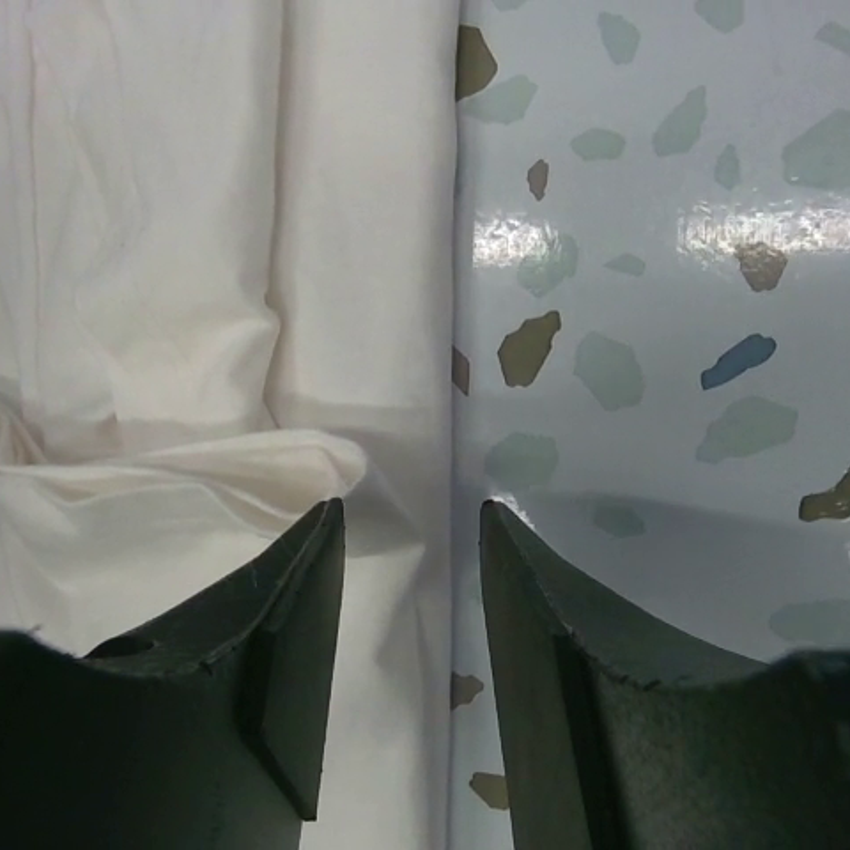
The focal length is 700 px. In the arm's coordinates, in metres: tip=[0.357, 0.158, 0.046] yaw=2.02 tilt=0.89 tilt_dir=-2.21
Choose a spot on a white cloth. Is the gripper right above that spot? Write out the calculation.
White cloth: pixel (163, 213)
Spot straight below the gripper: (477, 492)
Offset right in the image ~ -0.082 m
Offset up in the image ~ 0.073 m
Image right, in the arm's axes = (cos(yaw), sin(yaw)) = (cos(2.02), sin(2.02)) = (-0.434, 0.901)
Image up, in the arm's axes = (-sin(yaw), cos(yaw)) = (-0.901, -0.434)
Move = offset right * image right + offset up * image up = -0.082 * (-0.434, 0.901) + 0.073 * (-0.901, -0.434) = (-0.030, -0.106) m
New position = tip + move = (0.357, 0.158) + (-0.030, -0.106) = (0.327, 0.052) m
Distance to move = sqrt((-0.030)**2 + (-0.106)**2) = 0.110 m
Lined up (within 0.02 m)? 0.110 >= 0.02, so no
